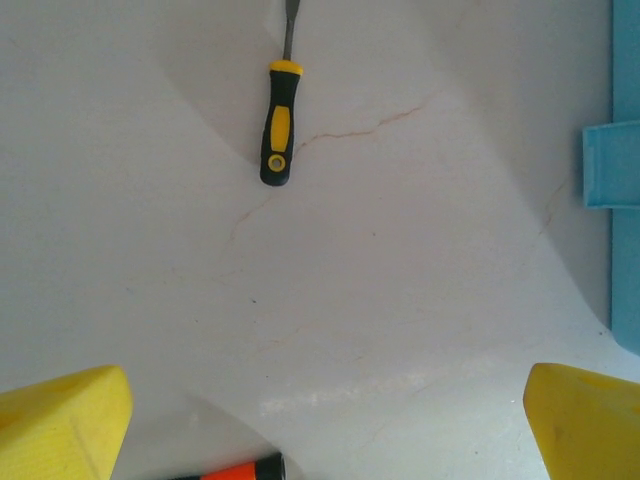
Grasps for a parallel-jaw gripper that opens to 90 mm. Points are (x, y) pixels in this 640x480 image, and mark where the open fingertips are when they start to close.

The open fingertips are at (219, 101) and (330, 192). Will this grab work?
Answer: Yes

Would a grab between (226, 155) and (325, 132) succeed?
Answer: Yes

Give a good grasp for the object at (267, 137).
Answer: [[241, 119], [315, 130]]

